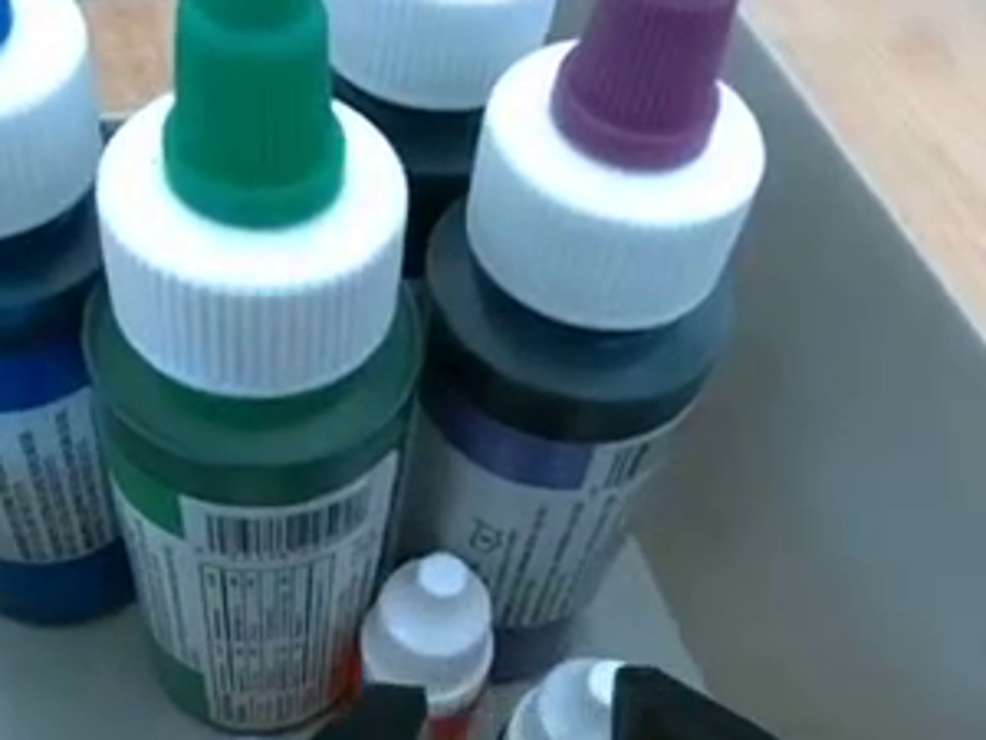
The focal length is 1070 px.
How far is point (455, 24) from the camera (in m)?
0.109
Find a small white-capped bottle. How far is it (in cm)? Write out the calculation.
Pixel: (432, 616)
Opposite edges: (362, 637), (483, 679)
Size in the image = √((483 - 362)² + (679 - 637)²) = 128 px
True size ≈ 1.6 cm
Distance from the camera = focal length · true size / size in the image = 1070 · 1.6 / 128 = 13.4 cm
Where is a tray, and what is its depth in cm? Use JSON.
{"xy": [885, 573], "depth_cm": 13.4}
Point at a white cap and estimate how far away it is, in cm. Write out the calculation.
Pixel: (599, 238)
Opposite edges: (477, 159), (741, 228)
Size in the image = √((741 - 477)² + (228 - 159)²) = 273 px
True size ≈ 2.5 cm
Distance from the camera = focal length · true size / size in the image = 1070 · 2.5 / 273 = 9.8 cm
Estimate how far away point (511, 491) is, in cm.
12.1
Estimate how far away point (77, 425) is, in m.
0.125
